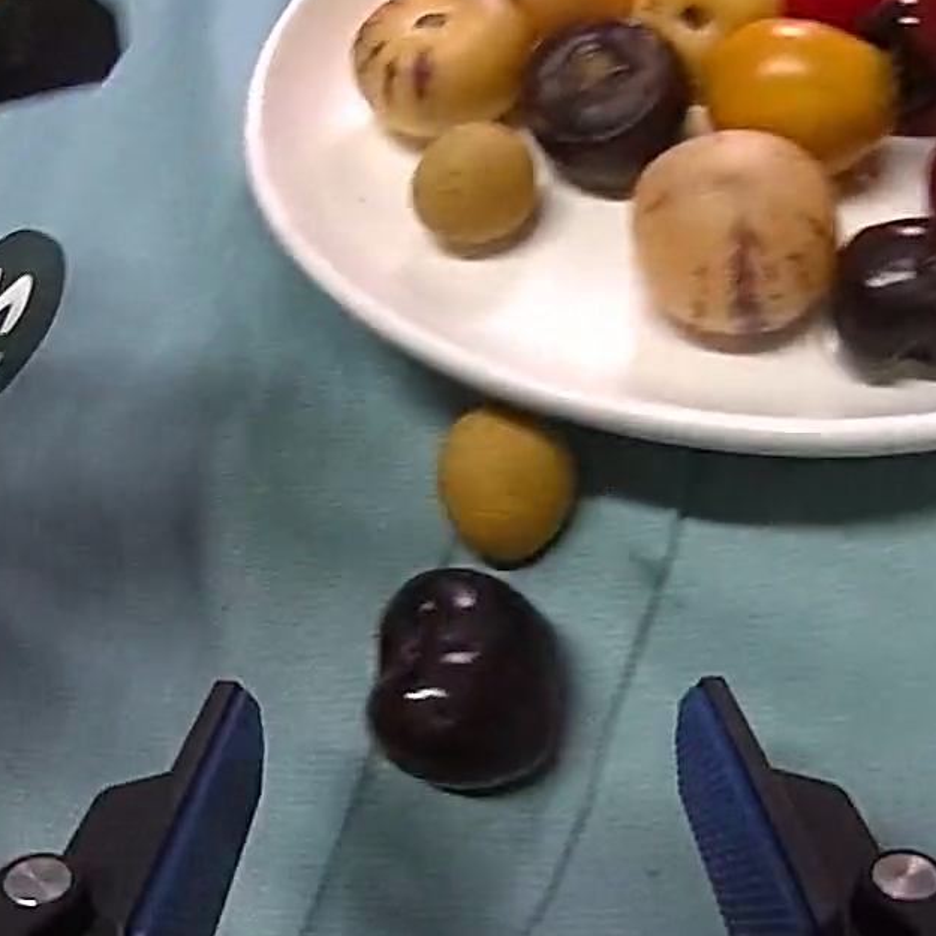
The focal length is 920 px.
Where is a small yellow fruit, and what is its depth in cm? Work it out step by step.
Position in the image: (505, 479)
Endpoints: (445, 438), (560, 530)
Span in the image = √((560 − 445)² + (530 − 438)²) = 147 px
Actual span ≈ 2.6 cm
Distance = focal length × actual span / span in the image = 920 × 2.6 / 147 = 16.3 cm
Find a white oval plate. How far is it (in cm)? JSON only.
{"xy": [547, 324], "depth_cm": 19.0}
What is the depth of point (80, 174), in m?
0.27
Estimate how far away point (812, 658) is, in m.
0.15
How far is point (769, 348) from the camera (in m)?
0.18
